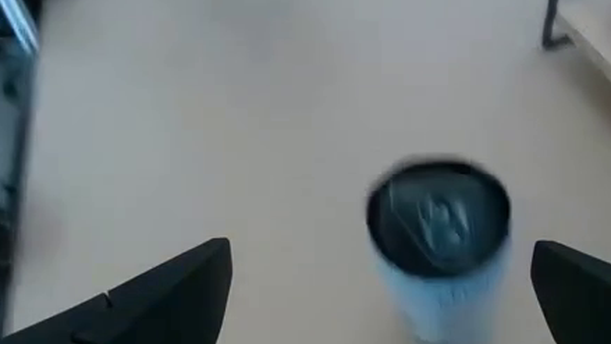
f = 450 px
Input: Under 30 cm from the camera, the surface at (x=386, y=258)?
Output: Yep
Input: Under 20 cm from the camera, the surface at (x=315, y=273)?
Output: Nope
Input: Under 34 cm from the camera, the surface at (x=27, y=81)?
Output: Nope
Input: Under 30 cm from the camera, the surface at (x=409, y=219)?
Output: Yep
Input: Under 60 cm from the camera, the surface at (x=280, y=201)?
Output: Yep
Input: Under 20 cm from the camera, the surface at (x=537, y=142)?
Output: Nope
